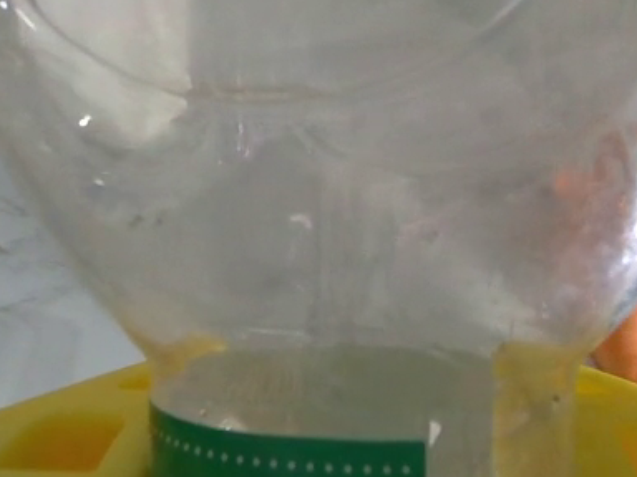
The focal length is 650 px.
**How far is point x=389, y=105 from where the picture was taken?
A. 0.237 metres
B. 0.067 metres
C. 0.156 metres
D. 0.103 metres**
C

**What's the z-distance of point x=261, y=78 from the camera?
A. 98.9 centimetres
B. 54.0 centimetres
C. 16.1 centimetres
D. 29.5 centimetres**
C

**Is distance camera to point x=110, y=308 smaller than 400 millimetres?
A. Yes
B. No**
A

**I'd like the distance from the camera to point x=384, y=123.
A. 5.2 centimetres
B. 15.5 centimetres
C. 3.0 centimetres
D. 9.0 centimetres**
B

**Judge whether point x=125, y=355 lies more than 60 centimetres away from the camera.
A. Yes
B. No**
B

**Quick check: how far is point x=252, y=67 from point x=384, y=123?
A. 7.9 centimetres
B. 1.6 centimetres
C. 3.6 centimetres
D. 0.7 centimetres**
C

